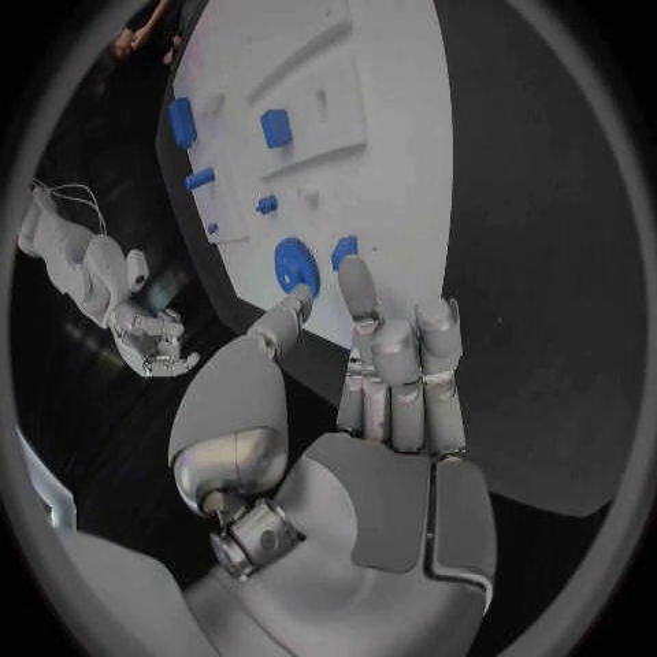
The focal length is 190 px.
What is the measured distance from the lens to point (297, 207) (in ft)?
0.54

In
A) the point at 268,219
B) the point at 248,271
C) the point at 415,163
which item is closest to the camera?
the point at 415,163

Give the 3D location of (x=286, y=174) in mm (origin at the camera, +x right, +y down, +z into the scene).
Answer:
(-41, -115, 150)

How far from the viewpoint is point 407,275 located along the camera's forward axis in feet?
0.47

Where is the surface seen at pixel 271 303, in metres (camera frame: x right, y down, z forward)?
(-0.098, -0.034, 0.301)

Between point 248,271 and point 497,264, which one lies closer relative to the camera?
point 497,264

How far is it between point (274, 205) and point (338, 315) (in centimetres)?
11.8

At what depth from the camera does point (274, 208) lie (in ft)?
0.57

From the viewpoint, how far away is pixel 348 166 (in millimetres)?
120

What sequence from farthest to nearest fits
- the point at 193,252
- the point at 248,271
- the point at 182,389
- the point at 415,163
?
1. the point at 182,389
2. the point at 193,252
3. the point at 248,271
4. the point at 415,163

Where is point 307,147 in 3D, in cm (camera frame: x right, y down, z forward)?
(-1.8, -11.0, 11.6)

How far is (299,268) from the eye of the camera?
17.9cm

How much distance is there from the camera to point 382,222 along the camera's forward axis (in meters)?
0.13

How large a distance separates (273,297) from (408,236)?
8.70 inches

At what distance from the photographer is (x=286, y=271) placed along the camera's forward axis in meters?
0.18

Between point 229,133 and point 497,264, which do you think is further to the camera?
point 229,133

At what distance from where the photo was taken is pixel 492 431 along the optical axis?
16.5cm

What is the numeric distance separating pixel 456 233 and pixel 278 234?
0.580 ft

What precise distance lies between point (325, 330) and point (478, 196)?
0.20m

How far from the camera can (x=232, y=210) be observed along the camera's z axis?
0.679ft

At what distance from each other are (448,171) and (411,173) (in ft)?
0.08

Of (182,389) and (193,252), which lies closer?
(193,252)

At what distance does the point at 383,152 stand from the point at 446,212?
0.05m
